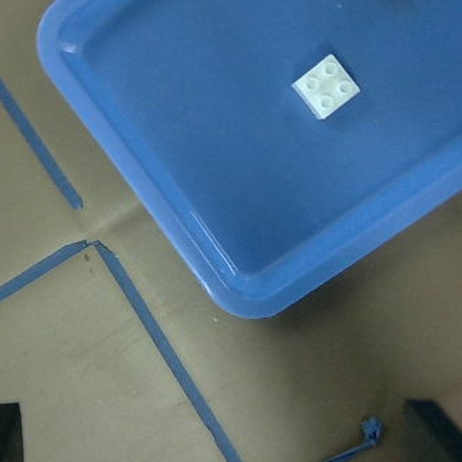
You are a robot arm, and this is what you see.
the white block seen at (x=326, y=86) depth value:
43.1 cm
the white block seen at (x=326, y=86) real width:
3.4 cm
